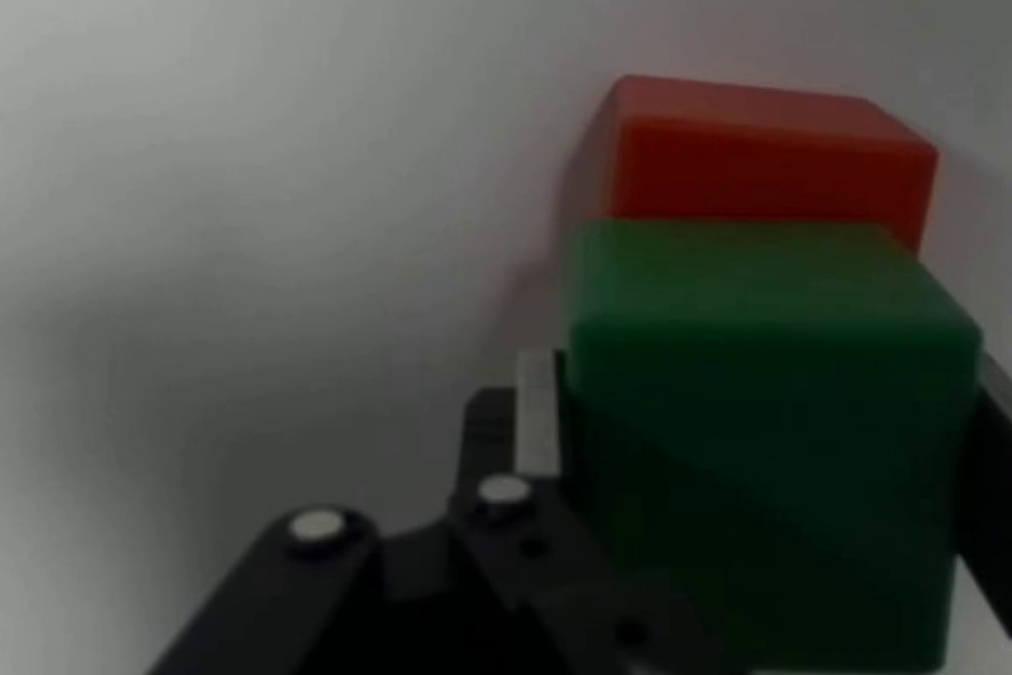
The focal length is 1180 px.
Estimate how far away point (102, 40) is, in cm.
23.6
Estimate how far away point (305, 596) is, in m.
0.108
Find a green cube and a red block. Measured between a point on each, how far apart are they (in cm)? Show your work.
Green cube: at (774, 343), depth ≈ 14.5 cm
Red block: at (734, 153), depth ≈ 19.0 cm
Gap in the image plane ≈ 2.8 cm
Depth gap = 19.0 − 14.5 = 4.5 cm
Total distance = √(gap in the image plane² + depth gap²) = √(2.8² + 4.5²) = 5.3 cm
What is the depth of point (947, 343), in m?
0.145
